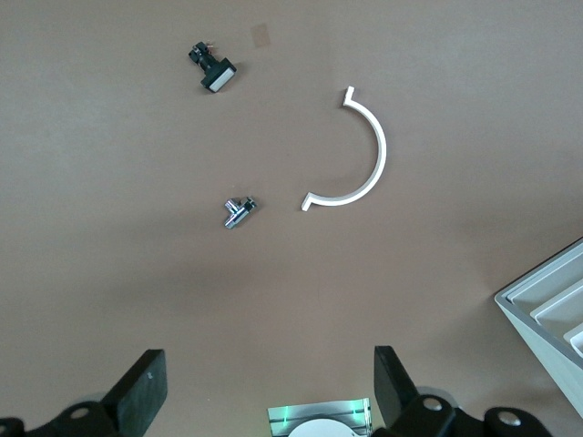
From where the picture was taken, point (23, 336) is about sixty-three centimetres away.
The straight-line distance between point (378, 259) and point (23, 336) is sixty-five centimetres.
The 3D distance between point (100, 51) and point (45, 331) comes to forty-nine centimetres.
Along the camera's viewing axis, point (382, 226) is fifty-seven centimetres out.
Measured in 3D, the distance from point (366, 72) to point (309, 376) is fifty-two centimetres.
The z-distance from the camera to point (366, 72) is fifty-one centimetres.
